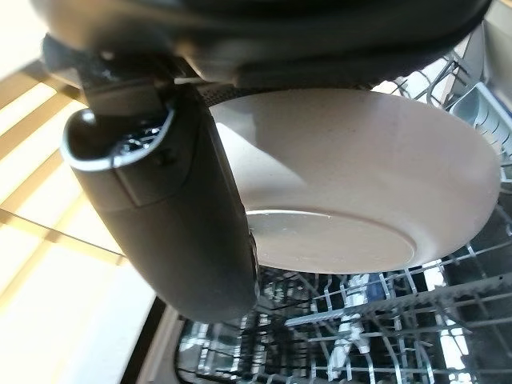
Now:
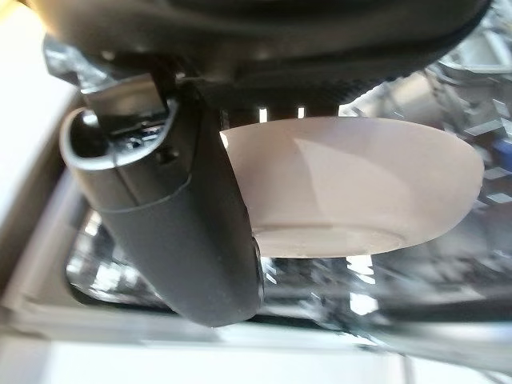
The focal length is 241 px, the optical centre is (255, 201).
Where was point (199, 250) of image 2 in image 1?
on the gripper
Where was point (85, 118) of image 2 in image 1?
on the gripper
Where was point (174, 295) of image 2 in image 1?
on the gripper
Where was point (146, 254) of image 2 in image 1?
on the gripper
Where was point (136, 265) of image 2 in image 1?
on the gripper
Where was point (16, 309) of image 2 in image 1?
out of view
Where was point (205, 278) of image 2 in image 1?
on the gripper
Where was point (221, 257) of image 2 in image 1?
on the gripper
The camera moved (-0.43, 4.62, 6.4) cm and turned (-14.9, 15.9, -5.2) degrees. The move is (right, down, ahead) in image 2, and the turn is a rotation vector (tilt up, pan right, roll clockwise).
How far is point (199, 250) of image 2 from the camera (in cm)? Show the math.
Same point in image 1: it moves with the camera, so can't triangulate
Depth ≈ 7.2 cm
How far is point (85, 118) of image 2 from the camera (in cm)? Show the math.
Same point in image 1: it moves with the camera, so can't triangulate
Depth ≈ 5.8 cm
